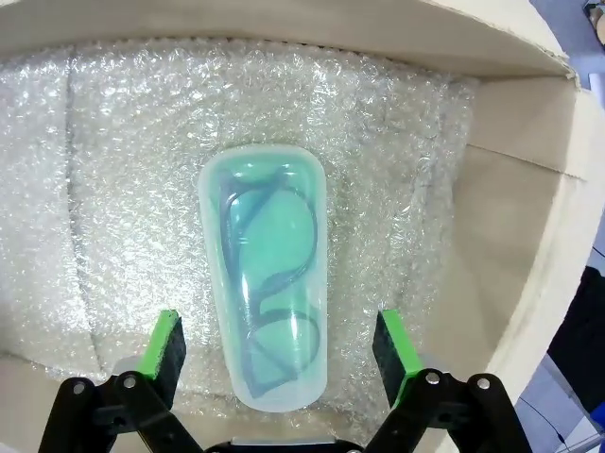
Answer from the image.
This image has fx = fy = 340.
**Question:** Pixel (351, 47) and pixel (554, 89): which is further from the camera?
**Answer:** pixel (351, 47)

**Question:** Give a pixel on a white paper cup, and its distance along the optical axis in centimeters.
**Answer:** I don't see a white paper cup.

**Question:** What's the z-distance of the bubble wrap at (124, 170) from the camera?
**Answer:** 17.0 centimetres

